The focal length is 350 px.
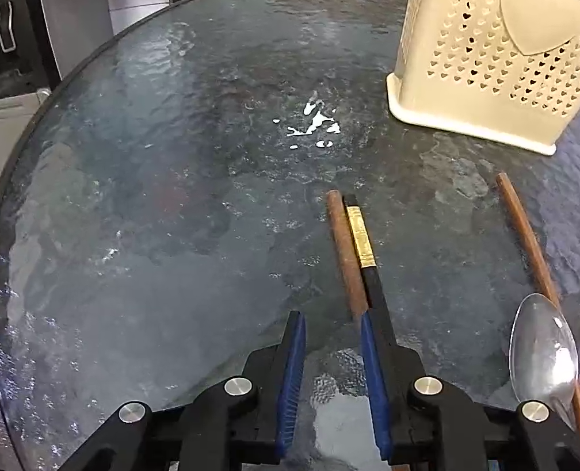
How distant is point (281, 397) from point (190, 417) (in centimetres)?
2.2

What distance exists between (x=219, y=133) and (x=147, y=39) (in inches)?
7.18

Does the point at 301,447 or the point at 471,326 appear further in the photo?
the point at 471,326

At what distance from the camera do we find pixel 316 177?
186 millimetres

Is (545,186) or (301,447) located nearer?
(301,447)

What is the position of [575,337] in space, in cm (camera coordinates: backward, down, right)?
(-13.1, 5.4, 14.3)

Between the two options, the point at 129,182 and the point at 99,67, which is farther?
the point at 99,67

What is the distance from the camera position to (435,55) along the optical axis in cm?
17.2

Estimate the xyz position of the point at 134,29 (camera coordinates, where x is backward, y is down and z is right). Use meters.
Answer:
(-0.307, -0.218, -0.175)

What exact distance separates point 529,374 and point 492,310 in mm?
38

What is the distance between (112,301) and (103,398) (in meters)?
0.044

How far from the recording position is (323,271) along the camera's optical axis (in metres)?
0.155

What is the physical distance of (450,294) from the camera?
0.485ft

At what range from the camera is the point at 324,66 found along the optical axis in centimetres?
25.5

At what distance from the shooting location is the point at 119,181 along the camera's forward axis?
183 mm

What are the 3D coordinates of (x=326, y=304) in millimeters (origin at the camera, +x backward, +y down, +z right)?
(-146, 29, 15)

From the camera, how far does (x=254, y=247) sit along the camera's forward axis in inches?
6.35

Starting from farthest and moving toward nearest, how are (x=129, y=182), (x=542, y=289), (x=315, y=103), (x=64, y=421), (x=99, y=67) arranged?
1. (x=99, y=67)
2. (x=315, y=103)
3. (x=129, y=182)
4. (x=542, y=289)
5. (x=64, y=421)

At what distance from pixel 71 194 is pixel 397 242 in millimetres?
183

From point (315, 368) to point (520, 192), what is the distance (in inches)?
6.45

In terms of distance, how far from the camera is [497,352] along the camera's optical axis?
131mm

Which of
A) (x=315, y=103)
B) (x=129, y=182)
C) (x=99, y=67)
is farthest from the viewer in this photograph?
(x=99, y=67)

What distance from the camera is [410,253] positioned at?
160mm
